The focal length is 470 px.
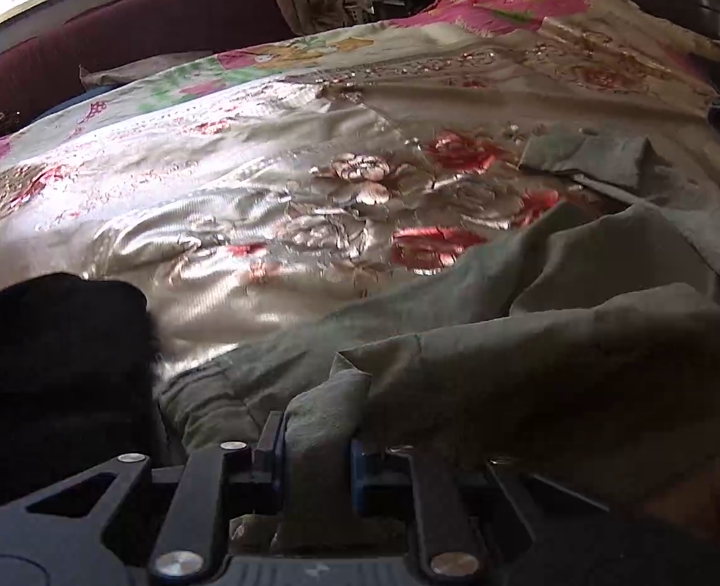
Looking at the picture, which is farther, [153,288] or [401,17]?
[401,17]

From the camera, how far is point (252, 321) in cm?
30.0

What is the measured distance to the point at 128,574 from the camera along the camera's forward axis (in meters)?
0.051

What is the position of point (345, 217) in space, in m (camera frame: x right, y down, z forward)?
(-0.012, -0.064, 0.400)

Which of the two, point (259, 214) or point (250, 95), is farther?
point (250, 95)

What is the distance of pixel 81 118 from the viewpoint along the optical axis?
0.889 meters

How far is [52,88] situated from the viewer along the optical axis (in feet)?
5.231

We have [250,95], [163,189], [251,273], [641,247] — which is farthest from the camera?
[250,95]

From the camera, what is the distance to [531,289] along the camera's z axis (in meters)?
0.251

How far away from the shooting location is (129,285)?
0.313m

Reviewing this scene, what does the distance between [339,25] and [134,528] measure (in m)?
2.336

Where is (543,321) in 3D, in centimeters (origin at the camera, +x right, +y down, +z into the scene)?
(6.6, 1.0, 16.0)

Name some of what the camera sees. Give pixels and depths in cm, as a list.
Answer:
- floral bed [218,180]: 48.6 cm
- black garment [17,363]: 22.7 cm
- green pants [533,331]: 15.8 cm

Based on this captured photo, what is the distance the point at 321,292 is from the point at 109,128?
68.2cm

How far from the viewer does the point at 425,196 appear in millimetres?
421

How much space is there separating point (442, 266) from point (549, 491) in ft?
0.821

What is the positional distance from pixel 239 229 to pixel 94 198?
225mm

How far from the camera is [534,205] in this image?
396mm
